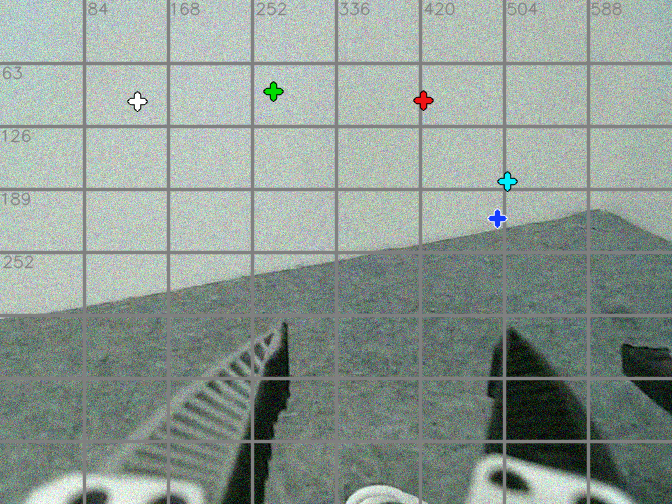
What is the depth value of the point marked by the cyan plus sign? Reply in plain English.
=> Somewhere near 73.5cm.
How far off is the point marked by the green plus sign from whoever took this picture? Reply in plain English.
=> 51.6cm, roughly.
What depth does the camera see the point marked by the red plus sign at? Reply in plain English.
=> Approximately 60.6cm.
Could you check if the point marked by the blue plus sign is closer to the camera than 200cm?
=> yes
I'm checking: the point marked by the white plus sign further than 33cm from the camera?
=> yes
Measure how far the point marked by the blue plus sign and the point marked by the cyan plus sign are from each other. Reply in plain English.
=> I'd say 6.3cm.
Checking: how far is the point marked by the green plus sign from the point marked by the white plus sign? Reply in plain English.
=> Straight line: 13.9cm.
